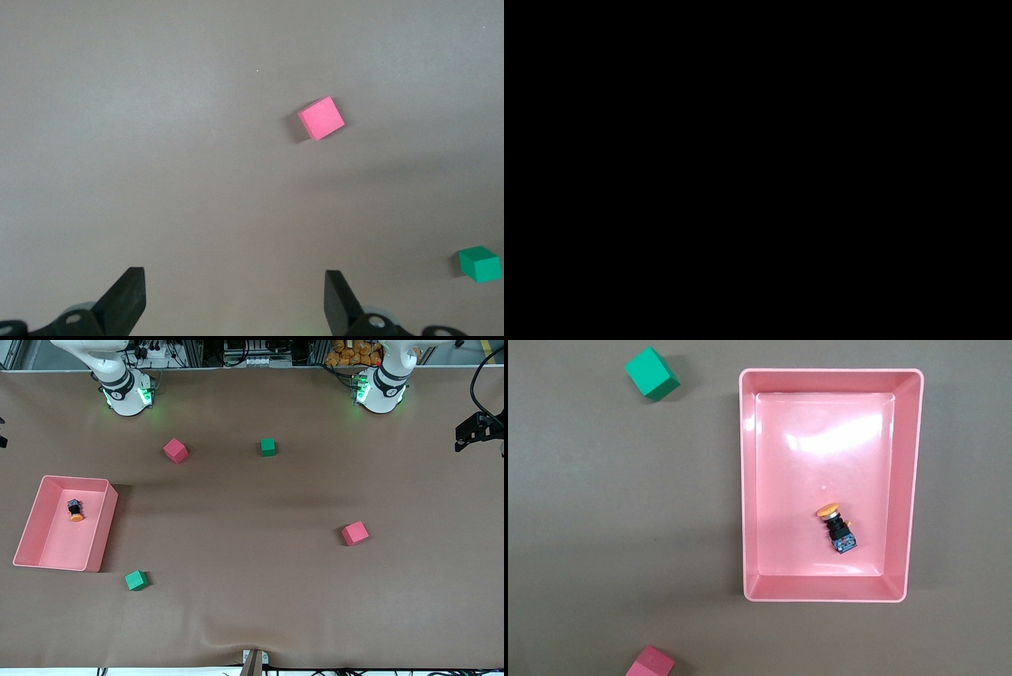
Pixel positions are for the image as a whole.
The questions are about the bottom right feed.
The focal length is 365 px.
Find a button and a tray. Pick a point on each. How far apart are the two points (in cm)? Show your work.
Button: pixel (836, 527), depth ~ 58.8 cm
Tray: pixel (825, 594), depth ~ 55.9 cm
Gap in the image plane ~ 10.8 cm
Depth gap = 58.8 - 55.9 = 2.9 cm
Straight-line distance = sqrt(gap in the image plane**2 + depth gap**2) = sqrt(10.8**2 + 2.9**2) = 11.2 cm
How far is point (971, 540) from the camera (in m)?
0.61
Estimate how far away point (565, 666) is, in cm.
69.2
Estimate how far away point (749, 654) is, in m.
0.68
